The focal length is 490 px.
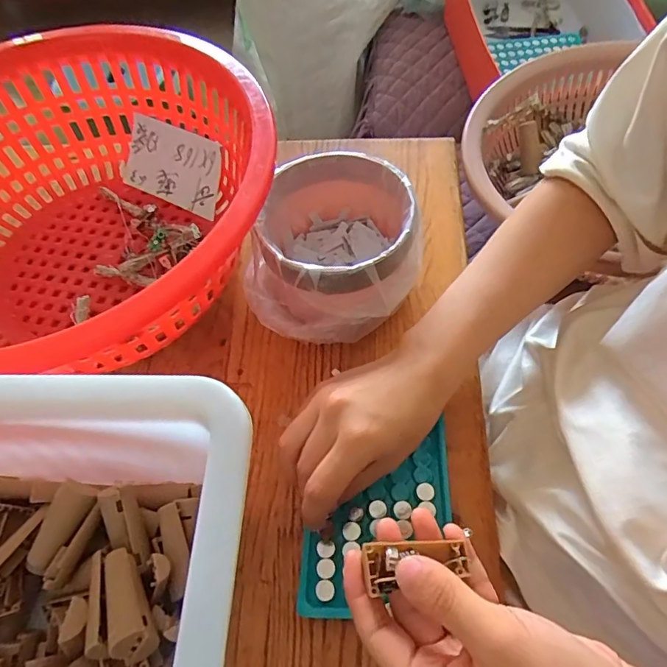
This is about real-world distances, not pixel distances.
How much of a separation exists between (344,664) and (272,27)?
763 mm

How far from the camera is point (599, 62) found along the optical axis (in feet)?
1.681

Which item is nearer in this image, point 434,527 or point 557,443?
point 434,527

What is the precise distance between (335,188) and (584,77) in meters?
0.332

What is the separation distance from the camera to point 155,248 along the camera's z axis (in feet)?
1.365

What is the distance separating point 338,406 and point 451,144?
327 millimetres

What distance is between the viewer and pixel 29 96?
436 mm

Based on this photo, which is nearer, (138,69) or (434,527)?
(434,527)

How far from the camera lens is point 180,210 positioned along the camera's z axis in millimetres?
460

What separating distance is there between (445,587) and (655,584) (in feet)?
0.426

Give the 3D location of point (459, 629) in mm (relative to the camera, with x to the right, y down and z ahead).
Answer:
(50, 117, 193)

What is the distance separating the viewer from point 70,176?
0.478 meters

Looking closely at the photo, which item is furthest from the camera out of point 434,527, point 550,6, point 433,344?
point 550,6

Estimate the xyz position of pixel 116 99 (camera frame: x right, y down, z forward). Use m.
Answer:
(-0.201, -0.216, 0.452)

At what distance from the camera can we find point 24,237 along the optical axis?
45.1 cm

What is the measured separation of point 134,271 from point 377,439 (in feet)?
0.859

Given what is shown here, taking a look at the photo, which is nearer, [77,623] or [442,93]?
[77,623]

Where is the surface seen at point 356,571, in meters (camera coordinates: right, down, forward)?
(0.011, 0.110, 0.226)

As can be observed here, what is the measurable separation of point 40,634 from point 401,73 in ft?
2.489

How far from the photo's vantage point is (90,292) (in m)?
0.414

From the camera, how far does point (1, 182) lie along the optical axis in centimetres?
45.0

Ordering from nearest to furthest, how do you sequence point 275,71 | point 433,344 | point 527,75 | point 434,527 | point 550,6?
1. point 434,527
2. point 433,344
3. point 527,75
4. point 550,6
5. point 275,71

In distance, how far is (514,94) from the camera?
50.9cm
